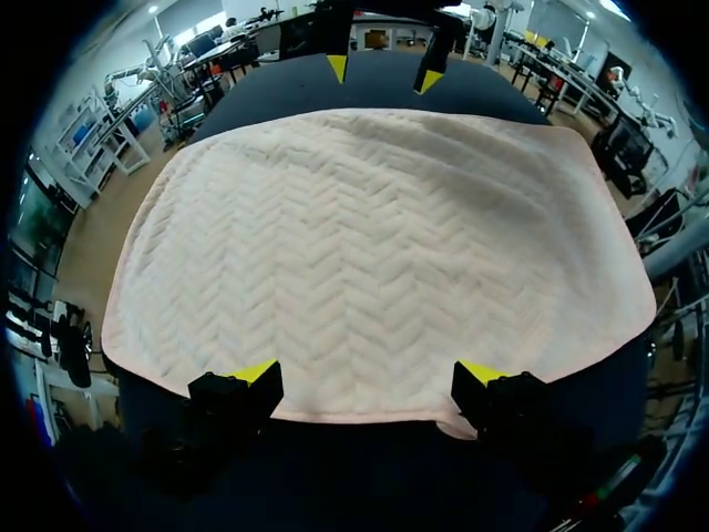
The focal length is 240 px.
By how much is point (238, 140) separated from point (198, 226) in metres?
0.132

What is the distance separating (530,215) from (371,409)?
221 mm

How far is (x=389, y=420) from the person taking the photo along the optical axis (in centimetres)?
13.1

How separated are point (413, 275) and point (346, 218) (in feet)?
0.228

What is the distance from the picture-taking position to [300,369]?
5.64 inches

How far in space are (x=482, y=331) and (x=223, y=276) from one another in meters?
0.205

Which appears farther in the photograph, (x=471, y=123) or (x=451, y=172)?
(x=471, y=123)

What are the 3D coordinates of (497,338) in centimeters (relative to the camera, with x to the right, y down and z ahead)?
(9.9, 4.7, 14.8)

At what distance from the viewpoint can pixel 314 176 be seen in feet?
0.660

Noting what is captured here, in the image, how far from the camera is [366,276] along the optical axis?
167 mm

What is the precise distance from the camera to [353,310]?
0.158 m

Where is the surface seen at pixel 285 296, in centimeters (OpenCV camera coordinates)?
(-5.6, 1.6, 16.2)

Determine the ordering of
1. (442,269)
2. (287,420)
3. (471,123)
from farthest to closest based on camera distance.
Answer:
1. (471,123)
2. (442,269)
3. (287,420)

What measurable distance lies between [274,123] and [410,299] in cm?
26.8

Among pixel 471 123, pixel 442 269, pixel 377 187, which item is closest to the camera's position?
pixel 442 269

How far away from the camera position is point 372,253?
0.173 metres

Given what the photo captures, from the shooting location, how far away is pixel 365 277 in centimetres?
16.6

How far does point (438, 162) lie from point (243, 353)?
0.784 ft

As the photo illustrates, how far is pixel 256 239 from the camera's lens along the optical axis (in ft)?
0.590

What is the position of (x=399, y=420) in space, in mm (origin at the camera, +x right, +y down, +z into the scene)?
(24, 96, 131)

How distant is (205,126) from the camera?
27.4 centimetres

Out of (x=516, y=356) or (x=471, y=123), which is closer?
(x=516, y=356)

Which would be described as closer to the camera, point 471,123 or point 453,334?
point 453,334
